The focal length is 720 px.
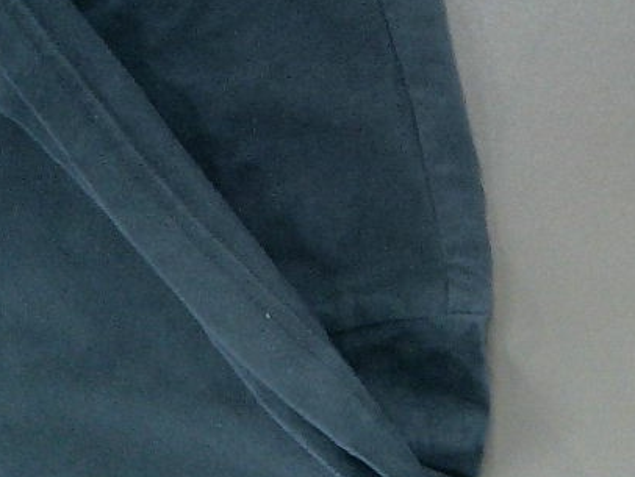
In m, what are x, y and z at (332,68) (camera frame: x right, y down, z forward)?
(0.005, -0.053, 0.223)

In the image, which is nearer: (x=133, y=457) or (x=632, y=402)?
(x=632, y=402)

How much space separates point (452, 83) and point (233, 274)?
0.307 ft

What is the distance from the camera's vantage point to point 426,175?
222 millimetres

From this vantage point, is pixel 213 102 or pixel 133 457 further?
pixel 133 457

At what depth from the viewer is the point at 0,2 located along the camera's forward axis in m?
0.252

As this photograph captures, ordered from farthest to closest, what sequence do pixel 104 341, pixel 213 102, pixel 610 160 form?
pixel 104 341 > pixel 213 102 > pixel 610 160

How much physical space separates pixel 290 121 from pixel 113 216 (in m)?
0.072

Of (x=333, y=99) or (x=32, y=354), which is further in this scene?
(x=32, y=354)

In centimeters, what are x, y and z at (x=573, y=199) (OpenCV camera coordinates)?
(7.7, -1.2, 21.7)

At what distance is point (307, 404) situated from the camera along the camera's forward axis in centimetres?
23.3

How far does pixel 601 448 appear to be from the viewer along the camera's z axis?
0.742ft

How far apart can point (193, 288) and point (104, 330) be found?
0.131 ft

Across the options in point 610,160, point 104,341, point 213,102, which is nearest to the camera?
point 610,160

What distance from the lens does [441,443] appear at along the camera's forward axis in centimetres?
23.3

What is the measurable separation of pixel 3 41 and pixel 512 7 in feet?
0.577

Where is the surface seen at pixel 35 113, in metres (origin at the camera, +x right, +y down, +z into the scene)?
(-0.100, -0.044, 0.254)

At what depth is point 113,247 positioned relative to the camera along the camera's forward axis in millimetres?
253

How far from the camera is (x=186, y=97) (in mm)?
240

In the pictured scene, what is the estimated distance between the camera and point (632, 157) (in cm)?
21.2

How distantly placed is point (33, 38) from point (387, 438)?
0.595 ft

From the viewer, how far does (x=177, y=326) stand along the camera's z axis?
0.251m
